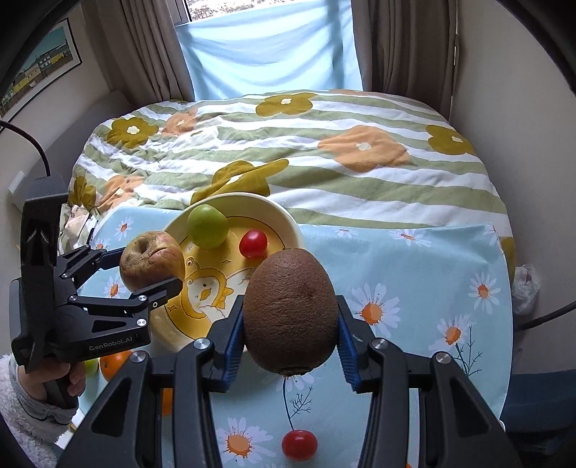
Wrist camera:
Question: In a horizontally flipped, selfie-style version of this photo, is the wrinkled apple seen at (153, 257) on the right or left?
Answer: right

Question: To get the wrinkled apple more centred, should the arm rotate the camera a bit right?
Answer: no

